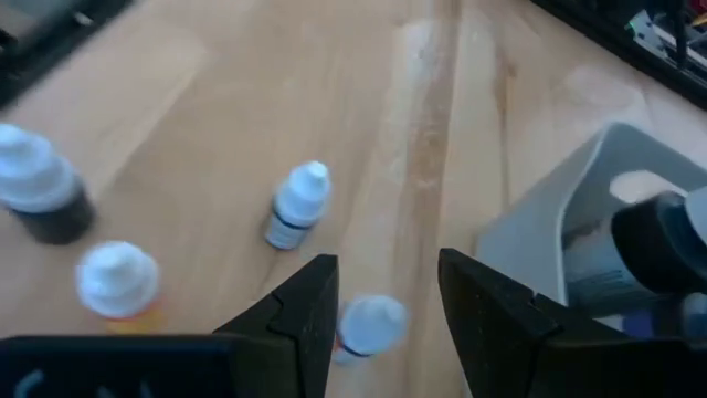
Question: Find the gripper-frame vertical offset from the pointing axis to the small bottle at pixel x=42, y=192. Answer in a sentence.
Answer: You need 24 millimetres up.

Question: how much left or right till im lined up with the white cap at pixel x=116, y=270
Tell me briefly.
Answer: From here, 66 millimetres left.

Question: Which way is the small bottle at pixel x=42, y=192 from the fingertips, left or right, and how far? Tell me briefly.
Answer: Estimate: 94 millimetres left.

